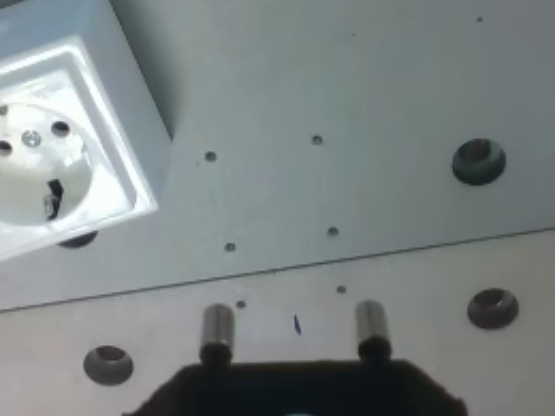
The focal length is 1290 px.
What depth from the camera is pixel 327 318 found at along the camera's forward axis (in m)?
0.467

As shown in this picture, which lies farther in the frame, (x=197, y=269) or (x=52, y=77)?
(x=197, y=269)

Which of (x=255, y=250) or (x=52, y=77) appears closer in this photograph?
(x=52, y=77)

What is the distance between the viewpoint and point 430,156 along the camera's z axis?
433mm

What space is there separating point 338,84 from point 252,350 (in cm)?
11.4

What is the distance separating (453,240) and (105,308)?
0.421 ft

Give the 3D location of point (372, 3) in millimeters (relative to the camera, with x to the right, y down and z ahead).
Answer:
(30, -66, 403)

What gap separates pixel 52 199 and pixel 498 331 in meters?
0.179

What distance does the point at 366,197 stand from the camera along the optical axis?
0.441m

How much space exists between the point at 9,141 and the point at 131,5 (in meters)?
0.058

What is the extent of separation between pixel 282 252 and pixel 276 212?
17 mm

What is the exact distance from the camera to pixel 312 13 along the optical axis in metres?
0.405

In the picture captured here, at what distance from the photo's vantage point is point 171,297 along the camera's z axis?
0.462 metres

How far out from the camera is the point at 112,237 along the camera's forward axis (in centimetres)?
44.8

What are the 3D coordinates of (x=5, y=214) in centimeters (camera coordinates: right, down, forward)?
(-8.3, 0.2, 38.5)

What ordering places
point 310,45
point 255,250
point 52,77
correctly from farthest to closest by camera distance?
point 255,250 → point 310,45 → point 52,77

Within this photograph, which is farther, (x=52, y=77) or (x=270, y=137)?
(x=270, y=137)

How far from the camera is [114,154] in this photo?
14.76 inches

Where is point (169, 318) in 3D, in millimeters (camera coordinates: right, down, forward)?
(-40, 41, 467)

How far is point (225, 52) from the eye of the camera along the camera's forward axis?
411 mm

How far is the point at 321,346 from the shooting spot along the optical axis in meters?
0.474

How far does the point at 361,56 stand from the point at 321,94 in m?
0.019

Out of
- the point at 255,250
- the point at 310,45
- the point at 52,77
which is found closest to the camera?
the point at 52,77
